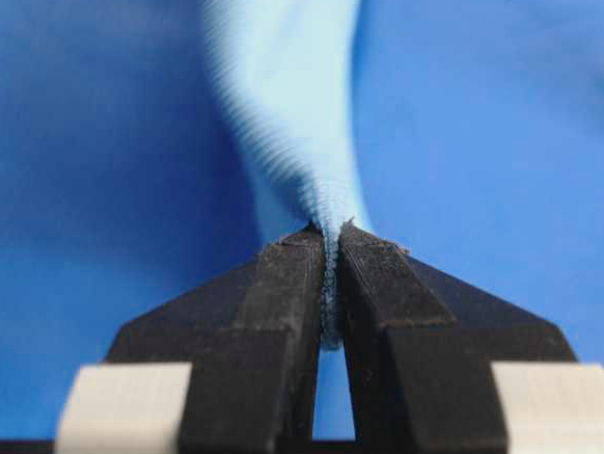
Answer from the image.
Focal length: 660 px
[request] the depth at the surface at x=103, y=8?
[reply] I'd estimate 30.7 cm.
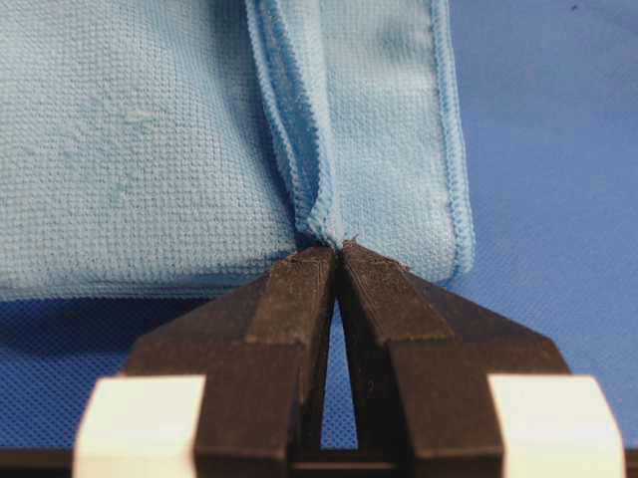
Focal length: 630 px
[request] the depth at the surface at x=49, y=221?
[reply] I'd estimate 17.0 cm.
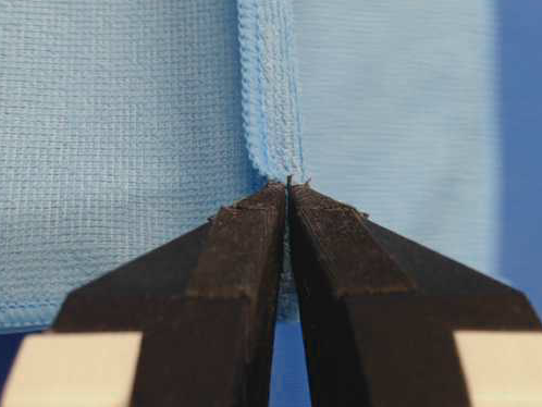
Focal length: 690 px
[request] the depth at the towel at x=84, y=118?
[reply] I'd estimate 18.4 cm.
